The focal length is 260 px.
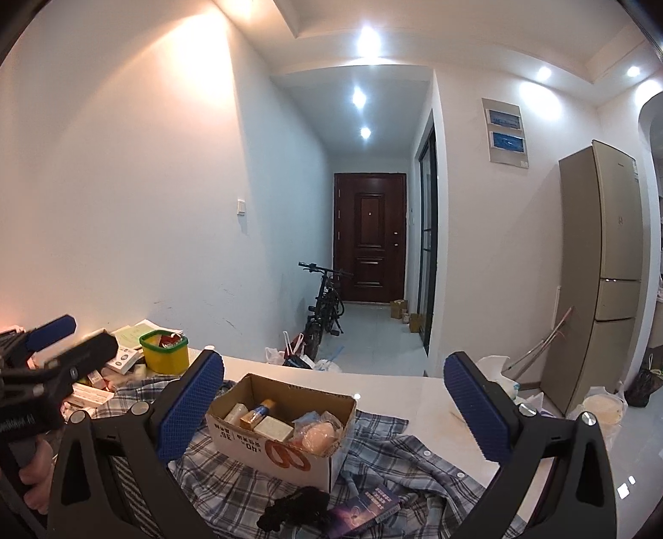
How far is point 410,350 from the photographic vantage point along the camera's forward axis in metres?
2.515

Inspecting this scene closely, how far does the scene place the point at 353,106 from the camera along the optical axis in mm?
2279

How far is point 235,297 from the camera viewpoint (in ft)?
4.871

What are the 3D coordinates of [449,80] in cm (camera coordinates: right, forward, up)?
(83.5, 136.8, 135.5)

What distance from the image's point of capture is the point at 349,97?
6.839 feet

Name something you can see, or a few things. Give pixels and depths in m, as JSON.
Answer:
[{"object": "white table", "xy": [392, 390], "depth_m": 0.564}]

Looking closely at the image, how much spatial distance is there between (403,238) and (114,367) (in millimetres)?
4119

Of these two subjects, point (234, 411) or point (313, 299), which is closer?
point (234, 411)

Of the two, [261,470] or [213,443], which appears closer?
[261,470]

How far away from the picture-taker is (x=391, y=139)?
3.155 m

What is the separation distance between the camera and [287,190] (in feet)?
7.347

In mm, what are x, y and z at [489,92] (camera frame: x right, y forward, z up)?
(1129, 1311, 1284)

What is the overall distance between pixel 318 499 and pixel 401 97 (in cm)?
263.6

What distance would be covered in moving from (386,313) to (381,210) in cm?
164.4

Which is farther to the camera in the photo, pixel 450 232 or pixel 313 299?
pixel 313 299

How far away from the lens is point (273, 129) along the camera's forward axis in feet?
6.011

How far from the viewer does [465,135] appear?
1.407 meters

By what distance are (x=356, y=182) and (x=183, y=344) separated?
402.7 cm
